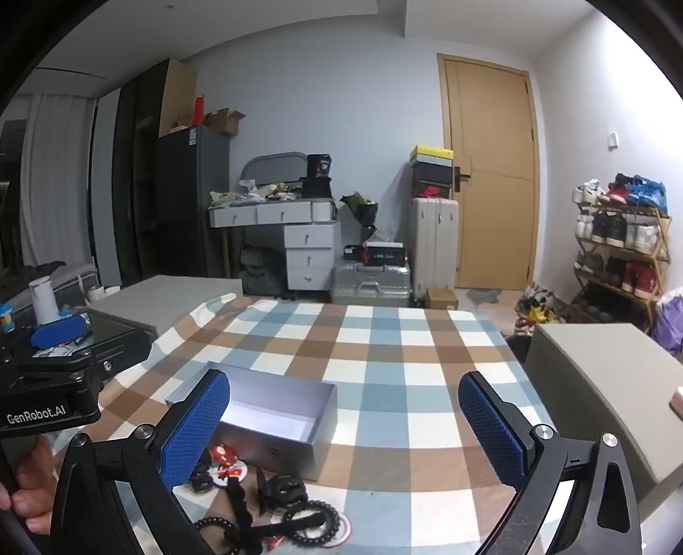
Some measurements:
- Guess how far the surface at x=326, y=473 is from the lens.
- 0.23 m
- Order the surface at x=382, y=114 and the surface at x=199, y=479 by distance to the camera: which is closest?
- The surface at x=199, y=479
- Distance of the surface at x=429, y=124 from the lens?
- 1.92 m
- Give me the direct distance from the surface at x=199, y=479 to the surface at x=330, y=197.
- 1.85 m
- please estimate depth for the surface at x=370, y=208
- 1.96 m
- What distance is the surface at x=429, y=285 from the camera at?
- 1.74 m
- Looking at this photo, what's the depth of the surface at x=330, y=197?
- 1.87 m
